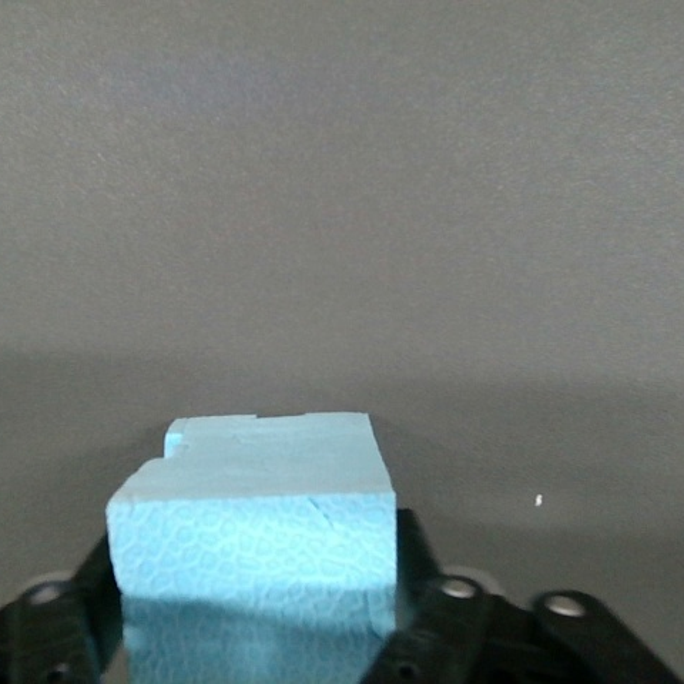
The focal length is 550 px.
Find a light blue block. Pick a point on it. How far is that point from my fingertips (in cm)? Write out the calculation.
Where the fingertips would meet: pixel (269, 556), depth ≈ 16.4 cm
Light blue block: pixel (252, 549), depth ≈ 11.8 cm
Forward = object depth − fingertip depth = 11.8 − 16.4 = -4.6 cm
Right of the fingertips ≈ 0.0 cm
Down from the fingertips ≈ -1.9 cm
Total distance = √(forward² + right² + down²) = √((-4.6)² + 0.0² + (-1.9)²) = 5.0 cm
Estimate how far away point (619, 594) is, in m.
0.183
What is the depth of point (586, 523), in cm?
17.9
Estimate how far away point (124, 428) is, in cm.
17.1
